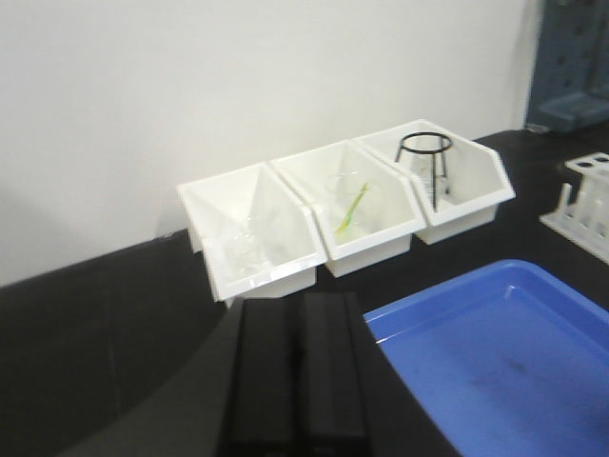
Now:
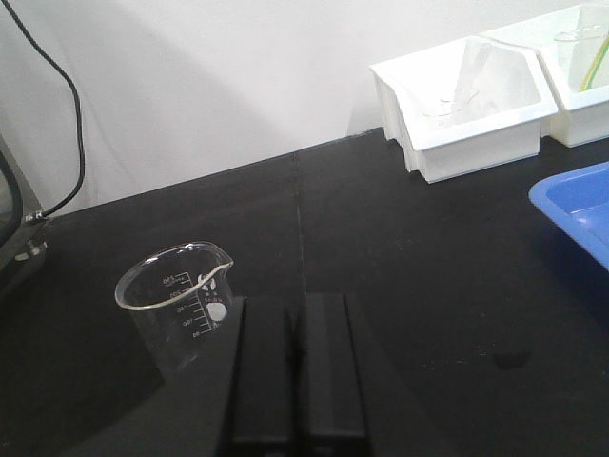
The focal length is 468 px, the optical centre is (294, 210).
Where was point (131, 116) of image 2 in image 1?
out of view
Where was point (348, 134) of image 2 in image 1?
[156, 236]
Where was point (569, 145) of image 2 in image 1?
[336, 276]
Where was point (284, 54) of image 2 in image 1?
[86, 169]
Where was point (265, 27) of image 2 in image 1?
[64, 144]
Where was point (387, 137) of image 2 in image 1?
[194, 249]
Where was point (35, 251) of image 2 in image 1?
out of view
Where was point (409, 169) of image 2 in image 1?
[215, 298]
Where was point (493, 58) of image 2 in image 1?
[280, 198]
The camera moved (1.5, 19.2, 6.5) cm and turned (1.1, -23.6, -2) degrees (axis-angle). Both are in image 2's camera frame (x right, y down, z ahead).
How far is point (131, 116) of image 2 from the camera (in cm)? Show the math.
Same point in image 1: out of view, so can't triangulate
Estimated depth ~ 78.2 cm
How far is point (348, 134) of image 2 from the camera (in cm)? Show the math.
Same point in image 1: (156, 236)
Lens distortion: small
With the camera's turn undone = (156, 236) rotated by (-1.1, 23.6, 2) degrees = (352, 243)
Disparity in y = 243 - 134 = 109 px
Pixels from centre = 243 - 210 = 33 px
Depth = (focal length * move down - pixels from centre * move ahead) / disparity = (468 * 19.2 - 33 * 6.5) / 109 = (8985.6 - 214.5) / 109 = 8771.1 / 109 = 80.5 cm
